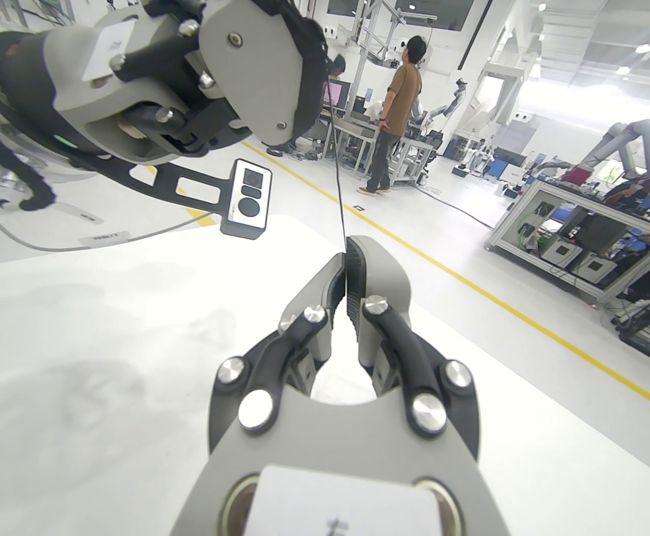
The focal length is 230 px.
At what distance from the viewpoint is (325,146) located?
3.98 meters

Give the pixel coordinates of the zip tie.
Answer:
[339,191]

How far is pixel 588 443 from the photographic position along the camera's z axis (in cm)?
36.1

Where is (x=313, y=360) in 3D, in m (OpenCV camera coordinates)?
(-0.012, 0.041, 0.083)

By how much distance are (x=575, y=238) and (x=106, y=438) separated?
12.164 ft

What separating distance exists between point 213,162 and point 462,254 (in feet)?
9.87

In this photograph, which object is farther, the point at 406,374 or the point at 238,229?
the point at 238,229

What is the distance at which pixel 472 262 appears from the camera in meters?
2.46

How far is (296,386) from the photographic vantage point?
2.95 inches

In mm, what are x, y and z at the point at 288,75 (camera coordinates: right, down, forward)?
(-26, -82, 106)

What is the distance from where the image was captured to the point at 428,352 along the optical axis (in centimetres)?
7.4

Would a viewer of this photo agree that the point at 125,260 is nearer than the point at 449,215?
Yes

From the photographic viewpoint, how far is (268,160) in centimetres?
317.8

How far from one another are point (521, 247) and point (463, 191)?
9.657ft

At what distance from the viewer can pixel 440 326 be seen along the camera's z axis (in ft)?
1.55

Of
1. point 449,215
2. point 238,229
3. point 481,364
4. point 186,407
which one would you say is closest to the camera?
point 238,229

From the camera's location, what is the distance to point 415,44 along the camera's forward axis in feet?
8.50

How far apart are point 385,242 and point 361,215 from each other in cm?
53.4
